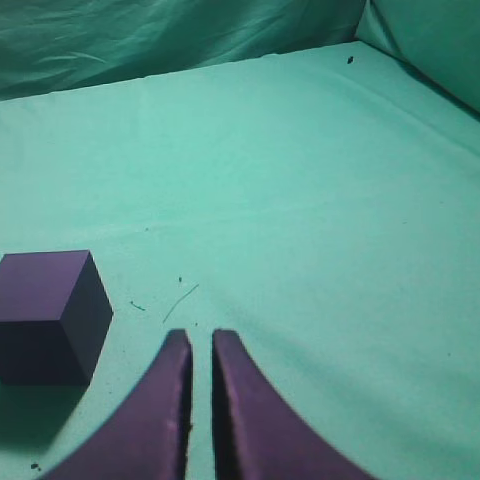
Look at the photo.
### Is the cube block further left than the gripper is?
yes

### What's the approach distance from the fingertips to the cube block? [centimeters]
10.7 centimeters

